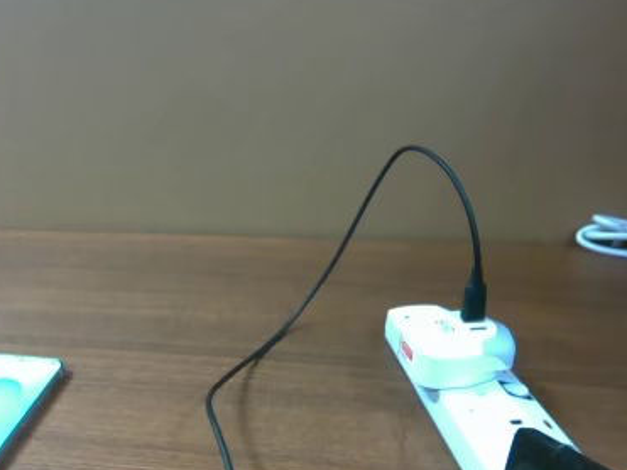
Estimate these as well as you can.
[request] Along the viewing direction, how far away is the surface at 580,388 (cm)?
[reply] 41.9 cm
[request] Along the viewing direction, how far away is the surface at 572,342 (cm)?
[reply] 47.2 cm
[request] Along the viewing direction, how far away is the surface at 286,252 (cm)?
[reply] 60.3 cm
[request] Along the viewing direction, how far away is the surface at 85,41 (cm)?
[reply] 55.5 cm
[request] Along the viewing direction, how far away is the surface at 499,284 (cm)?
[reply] 56.0 cm
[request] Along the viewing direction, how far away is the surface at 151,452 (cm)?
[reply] 32.8 cm
